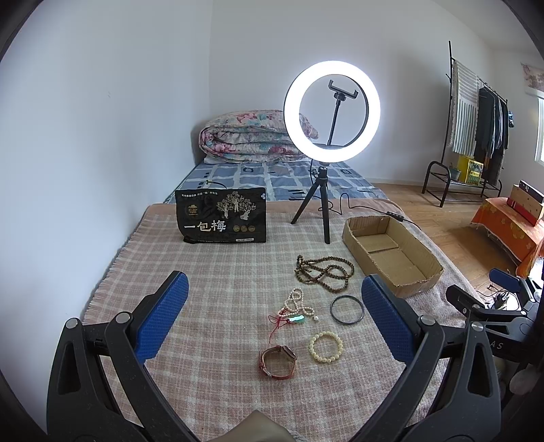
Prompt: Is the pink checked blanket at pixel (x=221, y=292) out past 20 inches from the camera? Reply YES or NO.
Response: NO.

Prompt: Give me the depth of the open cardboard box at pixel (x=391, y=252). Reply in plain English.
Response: Estimated at 19.7 inches.

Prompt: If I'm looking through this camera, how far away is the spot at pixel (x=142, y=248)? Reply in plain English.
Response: 19.7 inches from the camera.

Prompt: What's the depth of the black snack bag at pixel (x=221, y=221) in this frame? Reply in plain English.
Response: The black snack bag at pixel (x=221, y=221) sits about 20.9 inches away.

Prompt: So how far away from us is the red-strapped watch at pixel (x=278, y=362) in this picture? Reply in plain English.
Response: That's 10.7 inches.

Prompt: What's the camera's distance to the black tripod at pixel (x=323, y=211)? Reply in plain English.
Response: Somewhere near 22.1 inches.

